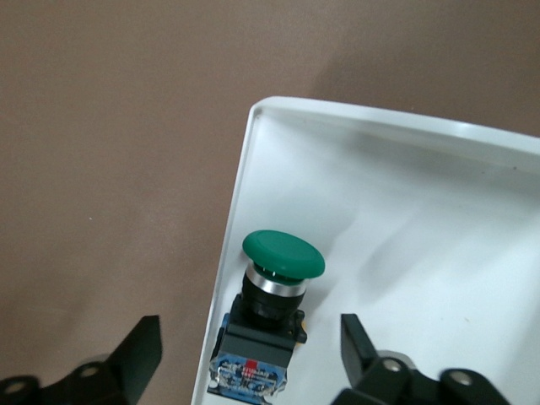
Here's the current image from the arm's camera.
**how far away is the pulled-out drawer at column 404, row 219 from the surface at column 421, row 193
Report lengths in cm. No need to be exact.**
2

**how far away is the surface at column 63, row 382 from the green-capped button at column 267, row 315
Report lengths in cm. No need to be exact.**
8

**how far away is the surface at column 273, row 256 from the surface at column 266, row 387
Report lengths in cm. No need to be exact.**
6

**how far away is the surface at column 202, row 120 from the surface at column 278, row 272
Report lengths in cm. No need to be exact.**
14

**Find the depth of the surface at column 499, row 170. Report lengths in cm. No need to be exact.**
17

**What's the z-distance of the pulled-out drawer at column 404, row 219 from the camera (cm)? No need to be exact.**
19

**How much more distant than the green-capped button at column 267, row 315 is the surface at column 202, row 120 (cm)? No need to be exact.**
8

